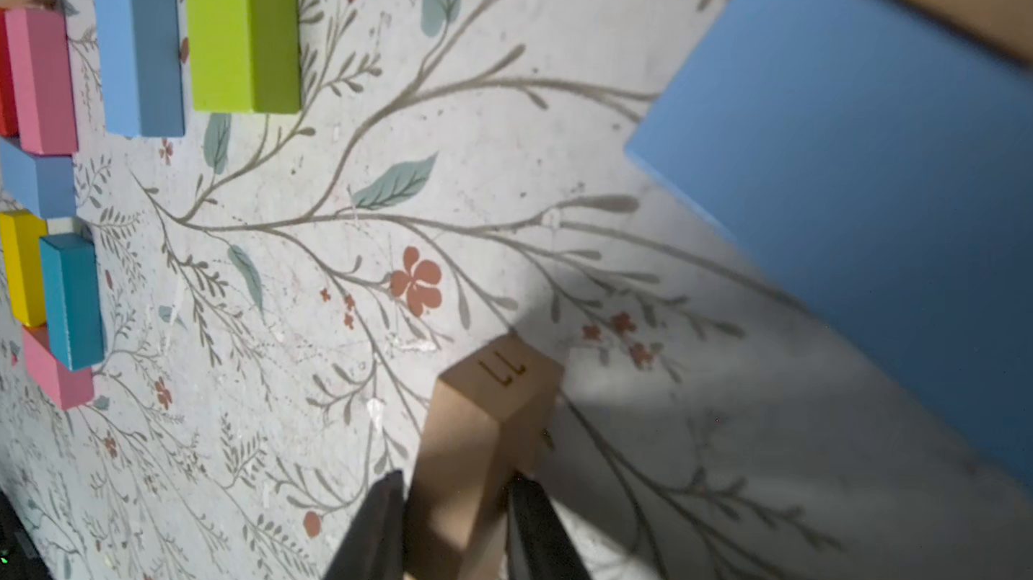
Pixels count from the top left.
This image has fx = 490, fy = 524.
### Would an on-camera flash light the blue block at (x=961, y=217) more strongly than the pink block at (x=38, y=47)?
yes

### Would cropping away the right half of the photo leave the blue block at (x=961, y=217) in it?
no

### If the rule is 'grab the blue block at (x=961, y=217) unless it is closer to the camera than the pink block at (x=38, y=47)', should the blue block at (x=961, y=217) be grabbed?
no

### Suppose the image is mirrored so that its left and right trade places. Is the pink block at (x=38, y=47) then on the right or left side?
right

